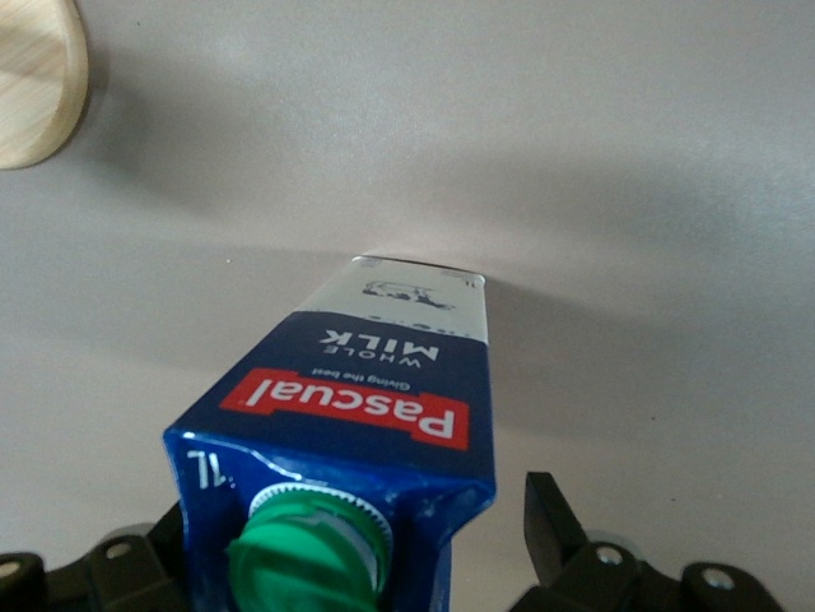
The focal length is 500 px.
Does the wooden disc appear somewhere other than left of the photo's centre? No
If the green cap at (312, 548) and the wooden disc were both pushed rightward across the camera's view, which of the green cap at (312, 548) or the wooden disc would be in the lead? The green cap
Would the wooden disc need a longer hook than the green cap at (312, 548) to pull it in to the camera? Yes
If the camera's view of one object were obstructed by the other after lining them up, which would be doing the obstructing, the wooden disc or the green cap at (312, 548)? The green cap
